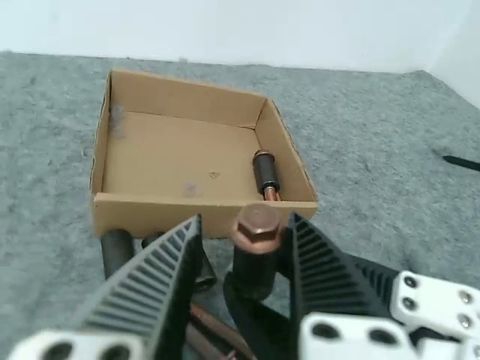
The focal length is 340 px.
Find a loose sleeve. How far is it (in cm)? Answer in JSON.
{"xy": [116, 254], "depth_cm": 20.4}
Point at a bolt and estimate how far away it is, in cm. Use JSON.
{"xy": [259, 226], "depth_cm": 11.3}
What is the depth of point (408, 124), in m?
0.481
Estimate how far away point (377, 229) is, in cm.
31.8
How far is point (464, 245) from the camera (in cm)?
33.1
